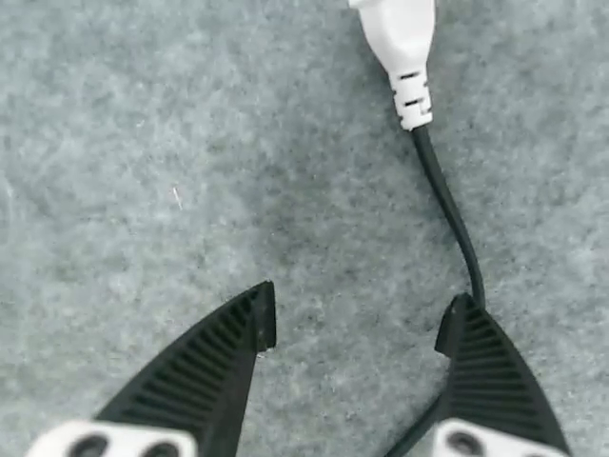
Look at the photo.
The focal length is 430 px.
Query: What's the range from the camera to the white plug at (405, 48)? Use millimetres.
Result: 118 millimetres.
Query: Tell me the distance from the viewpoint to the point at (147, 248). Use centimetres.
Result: 13.9 centimetres.
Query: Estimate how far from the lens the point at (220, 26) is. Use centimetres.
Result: 12.7 centimetres.
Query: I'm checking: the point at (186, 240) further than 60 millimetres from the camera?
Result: Yep.
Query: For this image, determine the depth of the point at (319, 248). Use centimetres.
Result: 13.7 centimetres.
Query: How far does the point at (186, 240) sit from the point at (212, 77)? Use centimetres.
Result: 5.1 centimetres.
